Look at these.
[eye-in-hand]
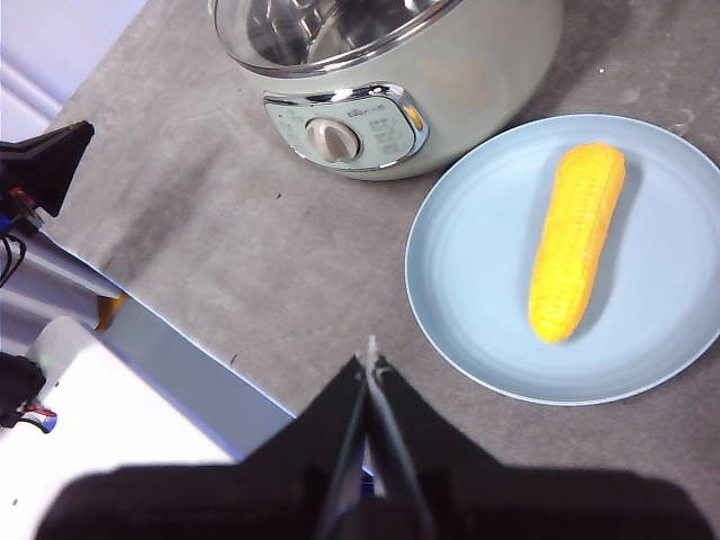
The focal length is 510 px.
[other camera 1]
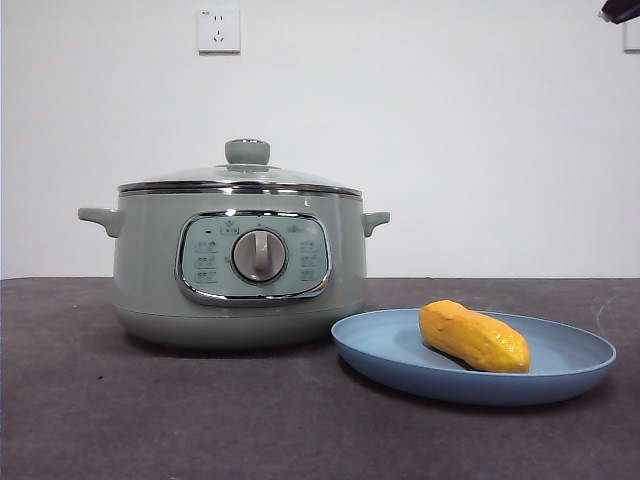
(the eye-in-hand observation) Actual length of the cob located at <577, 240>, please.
It comes to about 13.0cm.
